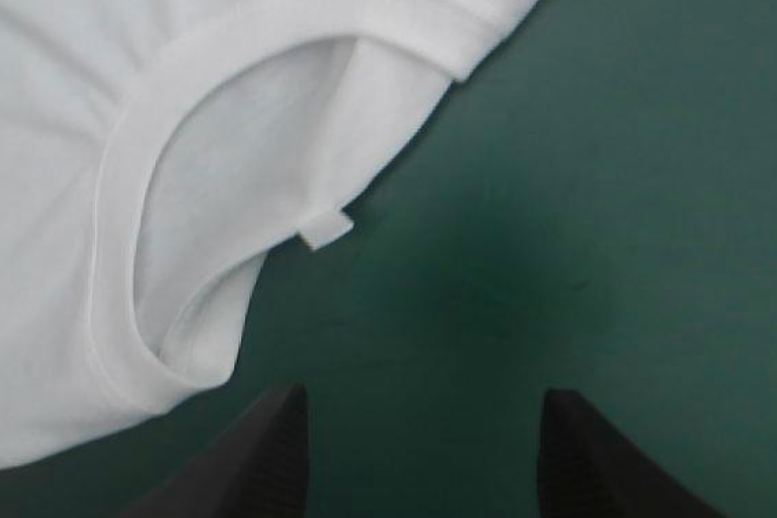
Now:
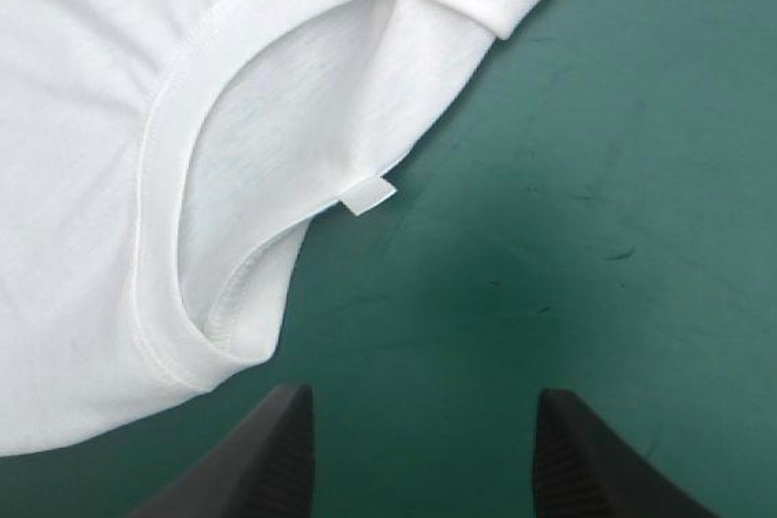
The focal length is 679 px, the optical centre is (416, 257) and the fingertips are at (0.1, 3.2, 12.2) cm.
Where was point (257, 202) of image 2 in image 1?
[215, 230]
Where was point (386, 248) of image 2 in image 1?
[346, 277]
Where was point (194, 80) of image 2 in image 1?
[153, 110]
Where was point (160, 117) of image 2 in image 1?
[118, 145]
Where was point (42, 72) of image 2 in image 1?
out of view
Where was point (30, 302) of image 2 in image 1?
out of view
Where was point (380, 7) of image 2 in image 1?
[340, 47]
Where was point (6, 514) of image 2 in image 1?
out of view
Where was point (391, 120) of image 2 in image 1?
[350, 156]
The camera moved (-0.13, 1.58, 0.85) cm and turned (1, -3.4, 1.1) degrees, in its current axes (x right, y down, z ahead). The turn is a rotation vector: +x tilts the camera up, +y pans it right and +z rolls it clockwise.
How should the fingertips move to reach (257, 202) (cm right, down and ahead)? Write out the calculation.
In image 1: (215, 230)
Lens distortion: small
Without the rotation = (215, 230) rotated by (-1, 3.4, -1.1) degrees = (258, 246)
Parallax in y = 246 − 202 = 44 px
Pixels from centre = 246 − 257 = -11 px
Depth = (focal length × move down − pixels from centre × move ahead) / parallax = (679 × 1.58 − (-11) × 0.85) / 44 = (1072.82 − (-9.35)) / 44 = 1082.17 / 44 = 24.6 cm
Right of the camera = (x − centre x) × depth / focal length = (257 − 416) × 24.6 / 679 = -5.8 cm
Down from the camera = (y − centre y) × depth / focal length = (202 − 257) × 24.6 / 679 = -2.0 cm
From the fingertips = (right, down, depth) − fingertips = (-5.8, -2.0, 24.6) − (0.1, 3.2, 12.2) = (-5.9, -5.2, 12.4) cm
If I closed now, would that point be between the fingertips? no
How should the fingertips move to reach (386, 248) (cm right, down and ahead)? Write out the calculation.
In image 1: (346, 277)
Lens distortion: small
Without the rotation = (346, 277) rotated by (-1, 3.4, -1.1) degrees = (387, 290)
Parallax in y = 290 − 248 = 42 px
Pixels from centre = 290 − 257 = 33 px
Depth = (focal length × move down − pixels from centre × move ahead) / parallax = (679 × 1.58 − 33 × 0.85) / 42 = (1072.82 − 28.05) / 42 = 1044.77 / 42 = 24.9 cm
Right of the camera = (x − centre x) × depth / focal length = (386 − 416) × 24.9 / 679 = -1.1 cm
Down from the camera = (y − centre y) × depth / focal length = (248 − 257) × 24.9 / 679 = -0.3 cm
From the fingertips = (right, down, depth) − fingertips = (-1.1, -0.3, 24.9) − (0.1, 3.2, 12.2) = (-1.2, -3.5, 12.7) cm
If I closed now, would that point be between the fingertips? no
